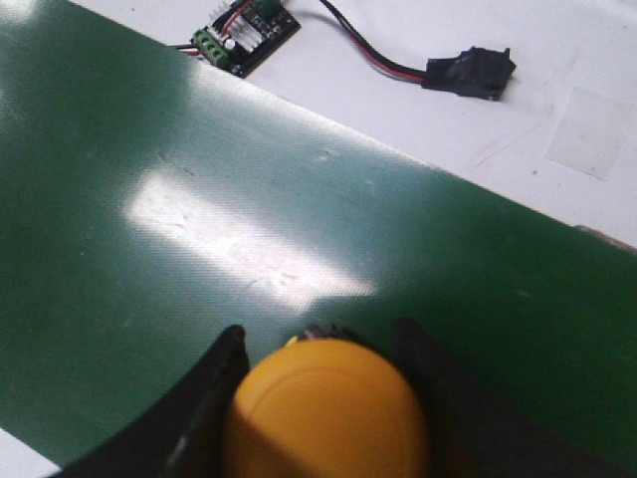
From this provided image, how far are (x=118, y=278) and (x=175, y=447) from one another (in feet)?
0.38

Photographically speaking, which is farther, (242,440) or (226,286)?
(226,286)

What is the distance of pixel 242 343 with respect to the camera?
0.342ft

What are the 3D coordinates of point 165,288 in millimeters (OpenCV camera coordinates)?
(-52, 21, 171)

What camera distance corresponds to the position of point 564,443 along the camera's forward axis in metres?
0.07

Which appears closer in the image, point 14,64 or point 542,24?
point 14,64

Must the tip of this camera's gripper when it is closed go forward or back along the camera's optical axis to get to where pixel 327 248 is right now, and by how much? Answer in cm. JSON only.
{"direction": "forward", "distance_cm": 5.1}

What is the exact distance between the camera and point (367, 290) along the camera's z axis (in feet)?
0.54

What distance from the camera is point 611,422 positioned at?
0.15 m

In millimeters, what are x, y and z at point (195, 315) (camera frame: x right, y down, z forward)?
(-41, 30, 168)

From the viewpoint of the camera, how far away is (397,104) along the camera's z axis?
250 millimetres

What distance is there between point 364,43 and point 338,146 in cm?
9.9

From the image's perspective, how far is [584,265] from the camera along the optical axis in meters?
0.16

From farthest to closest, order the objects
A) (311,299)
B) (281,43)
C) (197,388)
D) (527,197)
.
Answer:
(281,43)
(527,197)
(311,299)
(197,388)

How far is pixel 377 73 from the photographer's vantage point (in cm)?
25.4

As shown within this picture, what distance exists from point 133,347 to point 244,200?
2.46 inches

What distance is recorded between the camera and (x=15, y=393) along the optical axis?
0.17m

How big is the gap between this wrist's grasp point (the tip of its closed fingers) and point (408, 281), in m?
0.06

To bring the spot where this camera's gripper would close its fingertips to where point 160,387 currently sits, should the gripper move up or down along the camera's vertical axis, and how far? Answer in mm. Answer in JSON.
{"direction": "down", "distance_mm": 22}

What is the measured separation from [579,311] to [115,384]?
0.503 feet

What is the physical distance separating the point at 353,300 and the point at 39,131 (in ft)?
0.44

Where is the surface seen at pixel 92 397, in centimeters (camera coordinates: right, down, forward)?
(-7.5, 5.7, 16.7)

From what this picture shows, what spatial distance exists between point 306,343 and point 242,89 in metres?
0.12

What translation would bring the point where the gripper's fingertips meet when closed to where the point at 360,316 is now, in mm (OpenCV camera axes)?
(12, -3, 46)

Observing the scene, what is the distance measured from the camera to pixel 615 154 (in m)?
0.24

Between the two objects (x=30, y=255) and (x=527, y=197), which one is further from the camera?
(x=527, y=197)

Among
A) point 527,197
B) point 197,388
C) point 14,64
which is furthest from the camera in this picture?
point 527,197
